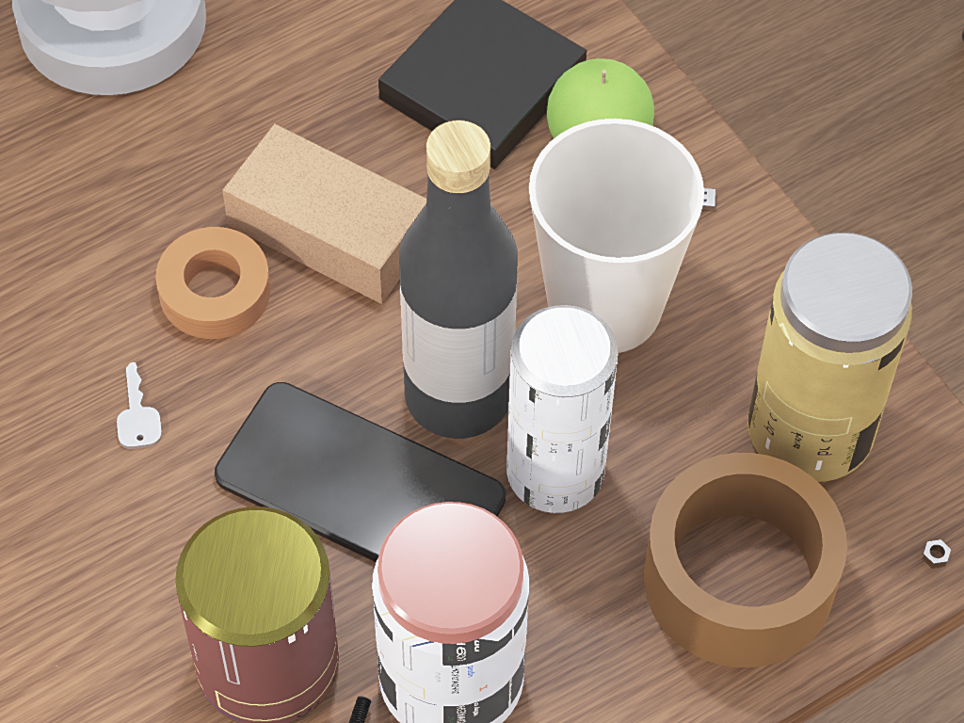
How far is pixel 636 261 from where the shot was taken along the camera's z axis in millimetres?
1240

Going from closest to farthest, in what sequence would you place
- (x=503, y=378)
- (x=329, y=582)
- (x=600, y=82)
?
(x=329, y=582) < (x=503, y=378) < (x=600, y=82)

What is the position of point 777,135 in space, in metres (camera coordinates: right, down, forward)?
(0.298, -0.229, 2.434)

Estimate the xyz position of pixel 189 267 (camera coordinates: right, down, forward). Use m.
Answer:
(-0.165, -0.053, 1.358)

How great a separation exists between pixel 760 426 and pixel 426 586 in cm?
24.9

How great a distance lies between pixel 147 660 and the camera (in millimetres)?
1249

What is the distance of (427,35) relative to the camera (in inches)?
56.41

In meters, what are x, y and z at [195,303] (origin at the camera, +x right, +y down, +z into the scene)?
(-0.159, -0.032, 1.338)

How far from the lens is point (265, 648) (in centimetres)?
114.2

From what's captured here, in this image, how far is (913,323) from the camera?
2321 millimetres

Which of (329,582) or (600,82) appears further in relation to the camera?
(600,82)

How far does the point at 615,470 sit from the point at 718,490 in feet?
0.224

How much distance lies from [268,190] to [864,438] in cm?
36.0

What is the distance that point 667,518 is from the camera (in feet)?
4.066

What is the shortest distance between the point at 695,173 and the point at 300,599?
1.035 ft

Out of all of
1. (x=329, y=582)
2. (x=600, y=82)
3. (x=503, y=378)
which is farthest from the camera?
(x=600, y=82)

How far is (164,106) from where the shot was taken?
1.430 m

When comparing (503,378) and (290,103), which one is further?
(290,103)

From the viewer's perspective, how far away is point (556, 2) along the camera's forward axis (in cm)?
147.3

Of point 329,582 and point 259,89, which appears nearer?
point 329,582

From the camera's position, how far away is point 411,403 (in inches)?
51.65

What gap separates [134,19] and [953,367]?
111.7 centimetres

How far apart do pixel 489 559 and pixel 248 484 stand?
208 mm
